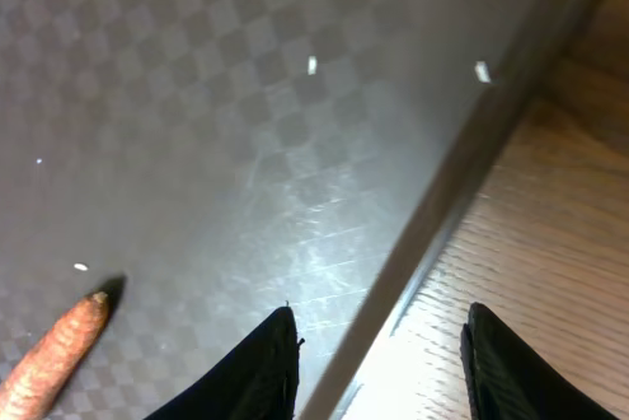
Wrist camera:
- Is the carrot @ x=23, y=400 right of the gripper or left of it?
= left
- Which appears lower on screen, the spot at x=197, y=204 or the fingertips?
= the fingertips
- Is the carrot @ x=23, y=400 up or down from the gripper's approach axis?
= down
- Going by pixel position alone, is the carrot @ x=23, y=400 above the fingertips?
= no
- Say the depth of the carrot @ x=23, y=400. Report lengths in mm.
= 209
